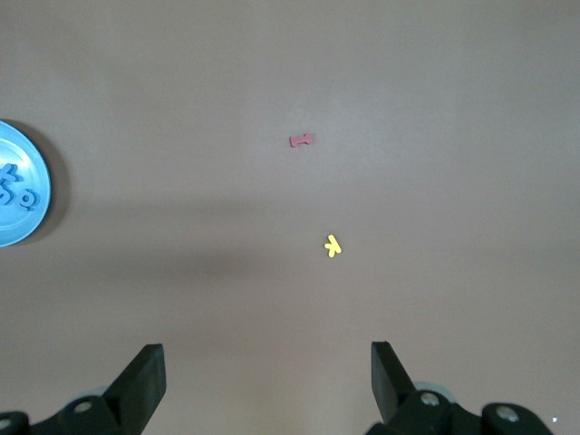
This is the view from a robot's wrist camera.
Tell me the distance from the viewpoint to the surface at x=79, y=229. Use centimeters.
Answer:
Approximately 56.0 centimeters.
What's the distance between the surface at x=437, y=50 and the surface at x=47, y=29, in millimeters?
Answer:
Approximately 582 millimeters.
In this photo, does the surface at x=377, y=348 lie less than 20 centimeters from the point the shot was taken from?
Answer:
Yes.
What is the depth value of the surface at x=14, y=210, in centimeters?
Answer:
Approximately 54.5 centimeters.
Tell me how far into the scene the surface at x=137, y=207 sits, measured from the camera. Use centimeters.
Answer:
Approximately 55.7 centimeters.
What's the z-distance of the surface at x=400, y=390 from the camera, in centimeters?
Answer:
Approximately 11.3 centimeters.
